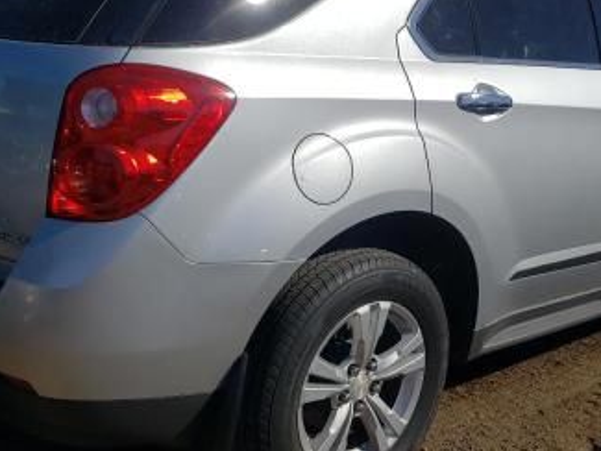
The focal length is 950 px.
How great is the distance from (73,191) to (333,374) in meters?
0.90

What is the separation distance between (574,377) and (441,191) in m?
1.51

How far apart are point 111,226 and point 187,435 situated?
0.60 meters

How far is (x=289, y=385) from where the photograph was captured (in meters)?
2.49

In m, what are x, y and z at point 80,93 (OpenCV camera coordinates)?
(-0.52, -0.31, 2.25)

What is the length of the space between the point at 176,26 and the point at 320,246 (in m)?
0.67

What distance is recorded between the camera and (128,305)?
2214 millimetres

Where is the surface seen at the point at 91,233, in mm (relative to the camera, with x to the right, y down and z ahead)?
(-480, 18, 2212)

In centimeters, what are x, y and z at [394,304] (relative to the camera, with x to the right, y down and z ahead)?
(27, 23, 275)

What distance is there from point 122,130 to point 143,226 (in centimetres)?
23

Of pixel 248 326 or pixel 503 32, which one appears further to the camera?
pixel 503 32

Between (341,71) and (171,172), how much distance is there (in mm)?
601

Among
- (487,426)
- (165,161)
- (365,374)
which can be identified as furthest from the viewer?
(487,426)

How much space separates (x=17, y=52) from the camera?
239 centimetres

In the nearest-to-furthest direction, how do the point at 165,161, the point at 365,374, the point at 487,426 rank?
the point at 165,161
the point at 365,374
the point at 487,426

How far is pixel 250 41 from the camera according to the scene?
2415mm

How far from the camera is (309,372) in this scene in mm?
2584

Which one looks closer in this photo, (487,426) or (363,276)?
(363,276)

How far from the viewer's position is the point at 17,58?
7.78ft

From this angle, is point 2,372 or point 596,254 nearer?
point 2,372

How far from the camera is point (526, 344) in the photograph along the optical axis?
4.23m

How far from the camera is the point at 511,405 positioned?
360 centimetres

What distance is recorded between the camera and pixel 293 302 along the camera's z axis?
8.08 feet
